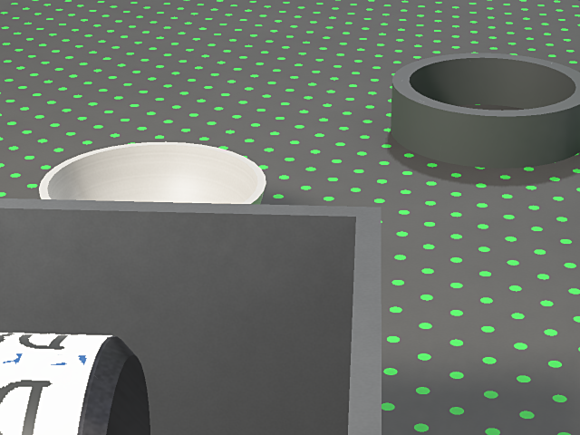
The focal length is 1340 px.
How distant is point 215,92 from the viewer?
0.677 meters

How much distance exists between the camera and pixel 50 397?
0.273 meters

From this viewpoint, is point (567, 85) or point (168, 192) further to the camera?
point (567, 85)

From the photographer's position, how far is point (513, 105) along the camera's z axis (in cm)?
65.7

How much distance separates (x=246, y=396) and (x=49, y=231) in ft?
0.239

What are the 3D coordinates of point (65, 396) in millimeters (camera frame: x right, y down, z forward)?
(-46, 36, 273)

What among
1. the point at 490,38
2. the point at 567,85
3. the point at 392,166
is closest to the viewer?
the point at 392,166

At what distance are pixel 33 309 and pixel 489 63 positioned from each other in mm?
342

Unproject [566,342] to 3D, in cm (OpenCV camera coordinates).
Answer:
(9.2, 4.1, 44.5)

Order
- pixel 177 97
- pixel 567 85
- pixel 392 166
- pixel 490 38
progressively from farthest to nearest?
pixel 490 38 > pixel 177 97 > pixel 567 85 > pixel 392 166

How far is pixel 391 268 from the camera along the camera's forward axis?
495mm

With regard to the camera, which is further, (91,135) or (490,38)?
(490,38)

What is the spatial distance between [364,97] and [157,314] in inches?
12.66

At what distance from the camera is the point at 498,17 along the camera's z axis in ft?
2.636

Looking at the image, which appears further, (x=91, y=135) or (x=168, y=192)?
(x=91, y=135)

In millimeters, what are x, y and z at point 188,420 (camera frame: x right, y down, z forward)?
(-29, 58, 384)

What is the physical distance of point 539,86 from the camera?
645mm

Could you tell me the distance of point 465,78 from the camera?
0.654 metres

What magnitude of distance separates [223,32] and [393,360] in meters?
0.382

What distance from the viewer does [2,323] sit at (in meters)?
0.374

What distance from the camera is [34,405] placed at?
0.890 ft

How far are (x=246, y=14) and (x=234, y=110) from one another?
17.3 centimetres
